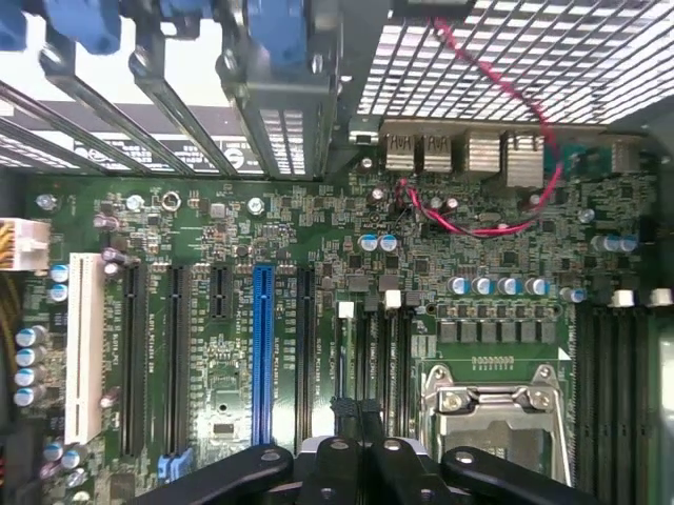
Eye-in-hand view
- Camera distance of the spot at <177, 55>? Give it in cm.
- 10 cm
- depth from camera for the spot at <663, 154>
Give it in cm.
- 21 cm
- Camera-wise, the spot at <292, 110> or the spot at <243, 315>, which is closer?
- the spot at <292, 110>
- camera to the spot at <625, 419> distance pls
Give it in cm.
- 21 cm
- Range to the spot at <418, 419>? Give it in cm.
- 21 cm
- What distance is the spot at <83, 432> from the camera at? Give it in cm.
- 19 cm
- The spot at <292, 110> from the spot at <83, 432>, distance? Give it in cm.
- 17 cm
